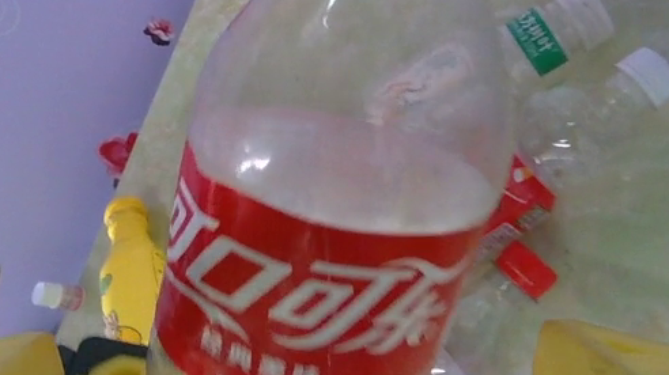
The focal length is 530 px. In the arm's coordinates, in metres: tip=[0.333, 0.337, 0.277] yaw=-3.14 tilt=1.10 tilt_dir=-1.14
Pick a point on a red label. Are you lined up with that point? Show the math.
Red label: pixel (324, 294)
Going straight down, the gripper lands at: (296, 352)
Offset right in the picture ≈ 0.010 m
Offset up in the picture ≈ 0.008 m
Picture right, in the arm's axes = (cos(yaw), sin(yaw)) = (cos(-3.14), sin(-3.14)) = (-1.000, -0.002)
Picture up, in the arm's axes = (-sin(yaw), cos(yaw)) = (0.002, -1.000)
Move = offset right × picture right + offset up × picture up = 0.010 × (-1.000, -0.002) + 0.008 × (0.002, -1.000) = (-0.010, -0.008) m
Goal = tip + move = (0.333, 0.337) + (-0.010, -0.008) = (0.323, 0.329) m
Length of the move = √((-0.010)² + (-0.008)²) = 0.013 m
Lined up (within 0.02 m)? 0.013 < 0.02, so yes
